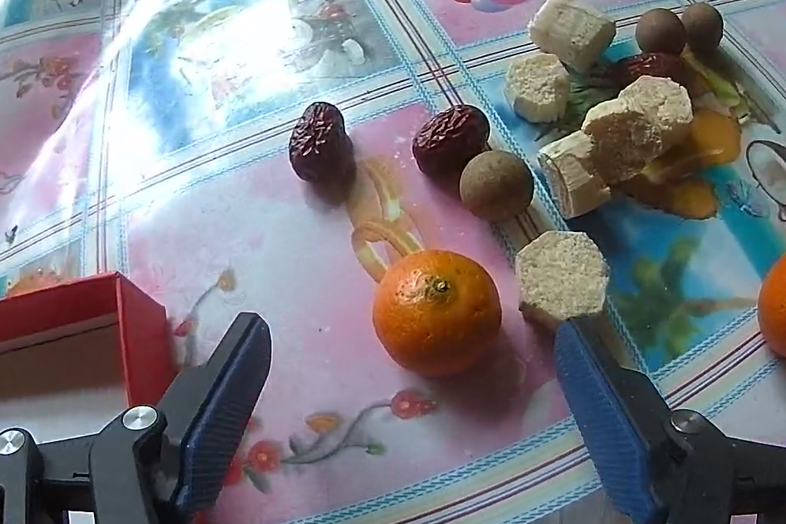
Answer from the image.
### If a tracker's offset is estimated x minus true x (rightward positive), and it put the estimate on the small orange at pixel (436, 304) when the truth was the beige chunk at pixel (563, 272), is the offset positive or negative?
Negative

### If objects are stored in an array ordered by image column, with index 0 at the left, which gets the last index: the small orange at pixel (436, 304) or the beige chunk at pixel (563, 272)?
The beige chunk

